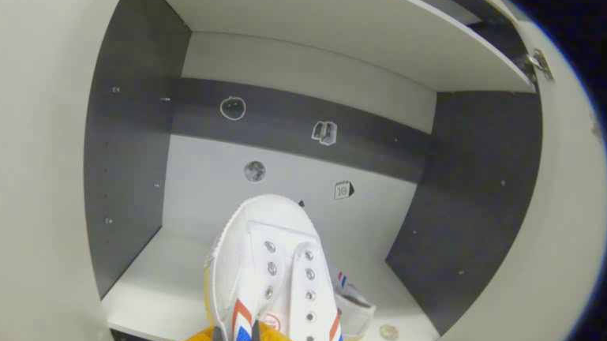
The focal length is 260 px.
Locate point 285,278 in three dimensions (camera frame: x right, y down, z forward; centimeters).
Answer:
(-0.9, 8.2, 15.6)

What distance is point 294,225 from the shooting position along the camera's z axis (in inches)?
7.43

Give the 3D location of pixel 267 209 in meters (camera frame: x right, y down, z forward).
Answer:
(-0.027, 0.034, 0.188)

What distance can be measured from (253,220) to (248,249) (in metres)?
0.027

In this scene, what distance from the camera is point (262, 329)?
0.114 metres

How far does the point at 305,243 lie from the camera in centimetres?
17.9

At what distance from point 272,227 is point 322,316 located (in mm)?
81

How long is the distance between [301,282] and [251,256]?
0.129 feet

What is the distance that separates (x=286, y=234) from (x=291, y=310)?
0.209 ft

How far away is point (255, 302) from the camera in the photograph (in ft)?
0.435

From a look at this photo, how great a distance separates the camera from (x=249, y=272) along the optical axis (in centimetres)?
14.3

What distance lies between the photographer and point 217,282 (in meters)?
0.131

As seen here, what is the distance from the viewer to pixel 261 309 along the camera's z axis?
0.135 metres

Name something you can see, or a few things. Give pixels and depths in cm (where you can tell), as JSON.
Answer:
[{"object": "white shoe", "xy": [275, 270], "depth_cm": 15.6}, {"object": "open shoe cabinet", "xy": [282, 112]}]

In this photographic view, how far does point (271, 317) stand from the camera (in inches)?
5.31
